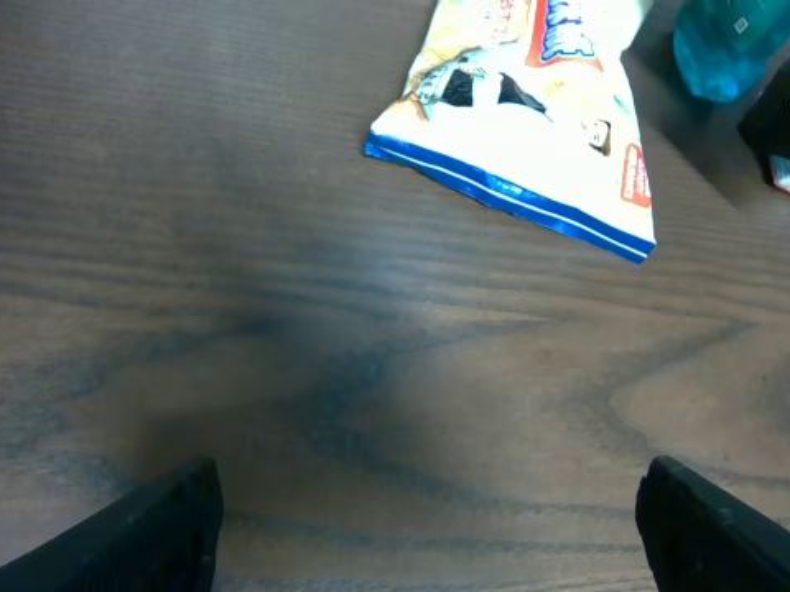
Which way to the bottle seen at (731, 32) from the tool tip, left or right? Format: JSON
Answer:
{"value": "right"}
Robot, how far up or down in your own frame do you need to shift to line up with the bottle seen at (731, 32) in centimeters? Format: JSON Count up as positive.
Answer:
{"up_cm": 7.5}
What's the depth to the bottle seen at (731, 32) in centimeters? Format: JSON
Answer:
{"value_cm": 27.9}
